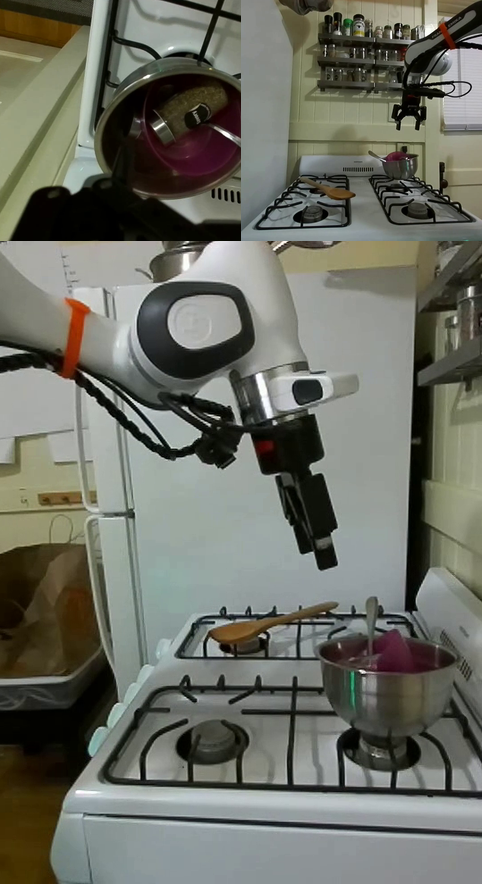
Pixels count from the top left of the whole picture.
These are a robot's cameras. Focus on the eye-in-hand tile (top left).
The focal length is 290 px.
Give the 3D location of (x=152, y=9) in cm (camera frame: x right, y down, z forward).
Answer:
(4.2, -14.0, 37.1)

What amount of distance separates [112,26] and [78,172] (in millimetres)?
220

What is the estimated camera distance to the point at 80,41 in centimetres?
112.4

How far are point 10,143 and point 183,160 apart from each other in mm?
371

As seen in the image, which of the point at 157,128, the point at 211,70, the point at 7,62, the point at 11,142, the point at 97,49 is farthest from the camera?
the point at 7,62

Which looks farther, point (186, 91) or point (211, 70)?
point (186, 91)

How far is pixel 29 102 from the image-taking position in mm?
711

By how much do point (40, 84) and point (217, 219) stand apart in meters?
0.569

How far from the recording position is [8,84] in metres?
1.041

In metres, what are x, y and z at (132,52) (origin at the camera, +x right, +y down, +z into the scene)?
(0.017, -0.092, 0.395)

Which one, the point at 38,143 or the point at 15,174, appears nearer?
the point at 15,174

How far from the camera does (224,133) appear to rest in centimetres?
31.2

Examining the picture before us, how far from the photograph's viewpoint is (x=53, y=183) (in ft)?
1.762

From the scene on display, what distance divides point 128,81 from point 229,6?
0.178 m

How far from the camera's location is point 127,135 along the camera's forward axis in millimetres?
342

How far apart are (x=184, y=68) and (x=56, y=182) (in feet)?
1.200

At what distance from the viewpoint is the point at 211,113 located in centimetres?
30.3

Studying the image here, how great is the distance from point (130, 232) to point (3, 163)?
0.487 m

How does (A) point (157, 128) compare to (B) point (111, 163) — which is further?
(B) point (111, 163)

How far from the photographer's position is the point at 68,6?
1267 mm

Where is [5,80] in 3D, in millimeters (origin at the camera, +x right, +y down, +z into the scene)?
(-391, -139, 1065)

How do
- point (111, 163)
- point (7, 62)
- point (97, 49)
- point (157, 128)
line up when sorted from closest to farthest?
point (157, 128)
point (111, 163)
point (97, 49)
point (7, 62)

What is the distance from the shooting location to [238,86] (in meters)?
0.265
